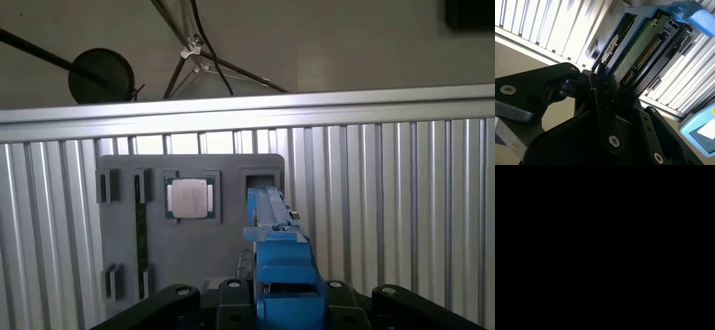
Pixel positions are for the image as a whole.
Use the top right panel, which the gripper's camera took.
### How far are the disk near (639, 51) and pixel (627, 20) from each other?
~7.4 cm

### Can you tell how much farther the camera is from pixel (627, 20) than from pixel (621, 81)?
~4.9 cm

### Would you say the disk near (639, 51) sits under 7 cm away from the camera? Answer yes or no.
No

